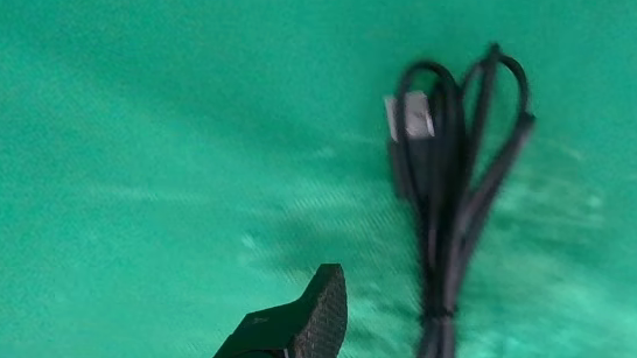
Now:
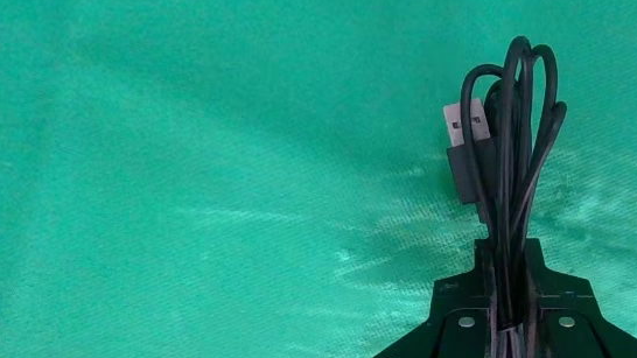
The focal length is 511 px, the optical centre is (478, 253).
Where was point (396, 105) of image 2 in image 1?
[304, 77]
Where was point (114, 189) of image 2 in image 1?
out of view
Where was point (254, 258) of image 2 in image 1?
[149, 240]
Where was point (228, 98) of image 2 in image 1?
[109, 61]
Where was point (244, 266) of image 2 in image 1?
[137, 248]
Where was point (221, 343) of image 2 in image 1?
[114, 330]
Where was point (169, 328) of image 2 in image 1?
[54, 313]
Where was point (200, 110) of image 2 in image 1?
[77, 73]
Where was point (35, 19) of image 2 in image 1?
out of view
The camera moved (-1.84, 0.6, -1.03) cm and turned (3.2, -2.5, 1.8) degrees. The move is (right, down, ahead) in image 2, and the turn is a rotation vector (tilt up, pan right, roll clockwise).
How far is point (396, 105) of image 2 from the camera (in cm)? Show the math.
Same point in image 1: (304, 77)
Lens distortion: small
Without the rotation = (304, 77) rotated by (-3.2, 2.5, -1.8) degrees = (326, 116)
Shift in x = 326 - 396 = -70 px
Pixels from centre = 326 - 478 = -152 px
Depth = (focal length × move right - pixels from centre × move ahead) / shift = (511 × (-1.84) - (-152) × (-1.03)) / (-70) = (-940.24 - 156.56) / (-70) = -1096.8 / (-70) = 15.7 cm
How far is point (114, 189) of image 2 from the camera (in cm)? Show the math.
Same point in image 1: out of view, so can't triangulate
Depth ≈ 15.1 cm
